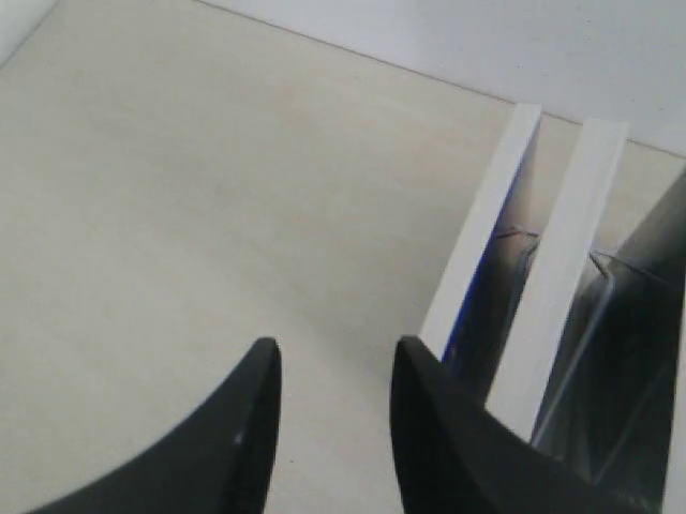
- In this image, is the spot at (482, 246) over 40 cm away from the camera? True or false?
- False.
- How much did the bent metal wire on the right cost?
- The photo doesn't show what the metal wire cost, so I can't tell.
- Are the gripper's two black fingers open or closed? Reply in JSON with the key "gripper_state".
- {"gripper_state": "open"}
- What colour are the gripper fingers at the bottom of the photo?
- Black
